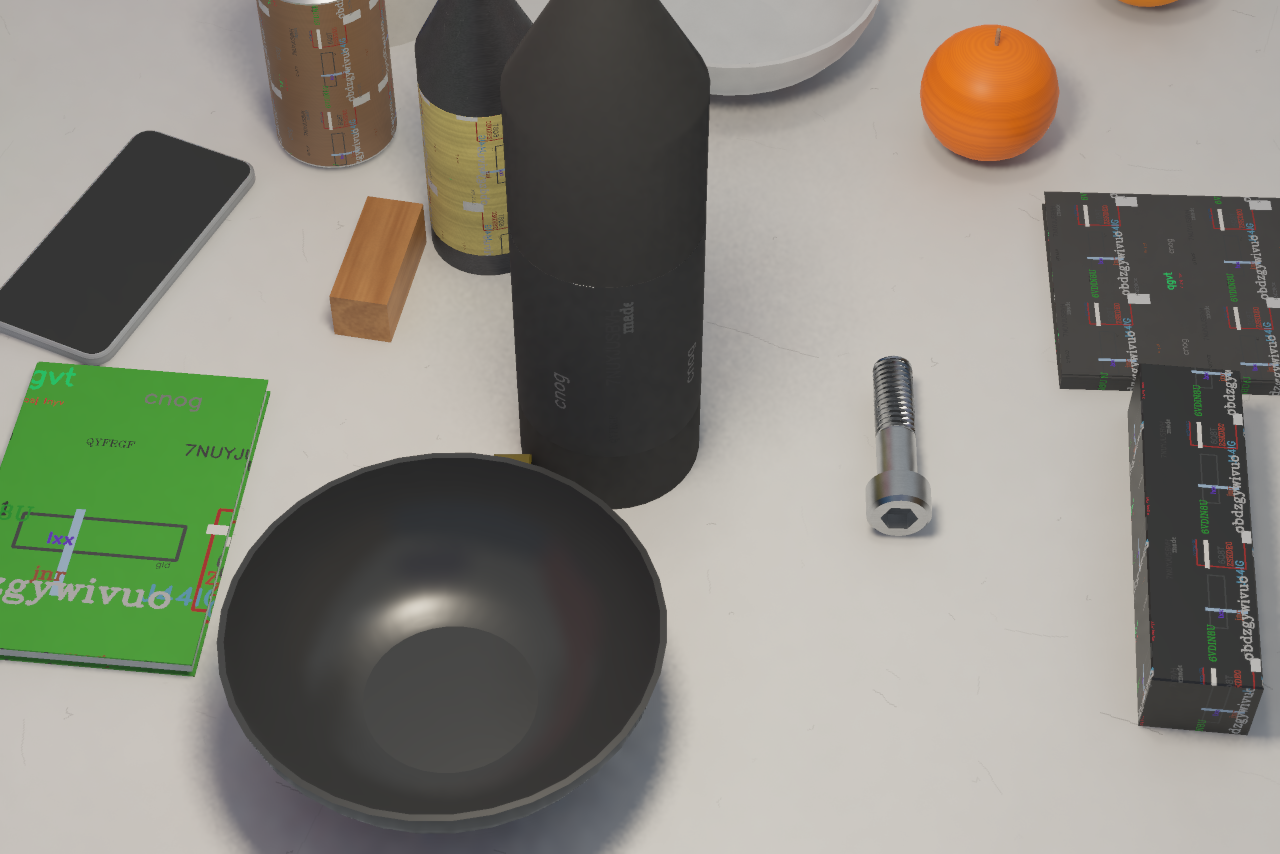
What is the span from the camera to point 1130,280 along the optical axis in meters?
1.239

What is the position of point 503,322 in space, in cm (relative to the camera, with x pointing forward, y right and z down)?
(123.3, -7.0, -5.4)

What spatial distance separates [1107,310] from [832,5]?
0.873 ft

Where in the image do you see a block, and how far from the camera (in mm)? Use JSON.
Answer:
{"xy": [378, 269], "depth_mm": 1219}

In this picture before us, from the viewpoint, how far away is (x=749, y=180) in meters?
1.301

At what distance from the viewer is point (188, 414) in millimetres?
1181

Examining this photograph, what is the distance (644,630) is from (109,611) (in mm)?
250

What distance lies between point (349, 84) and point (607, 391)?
0.896 ft

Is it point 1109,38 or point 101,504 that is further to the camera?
point 1109,38

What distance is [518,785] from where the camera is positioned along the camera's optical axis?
1045mm

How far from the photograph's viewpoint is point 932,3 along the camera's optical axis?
139.5 centimetres

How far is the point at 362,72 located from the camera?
4.130ft

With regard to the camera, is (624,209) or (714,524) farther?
(714,524)

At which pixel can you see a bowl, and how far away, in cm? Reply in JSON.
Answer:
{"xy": [442, 641], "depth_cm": 110.1}

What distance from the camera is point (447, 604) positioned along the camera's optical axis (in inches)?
43.77

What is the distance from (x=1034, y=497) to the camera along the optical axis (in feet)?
3.807

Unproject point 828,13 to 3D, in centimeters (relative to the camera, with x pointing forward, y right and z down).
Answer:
(137.1, 10.7, -23.6)

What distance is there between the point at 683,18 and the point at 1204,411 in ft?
1.337

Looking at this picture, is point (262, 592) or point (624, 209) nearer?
point (624, 209)
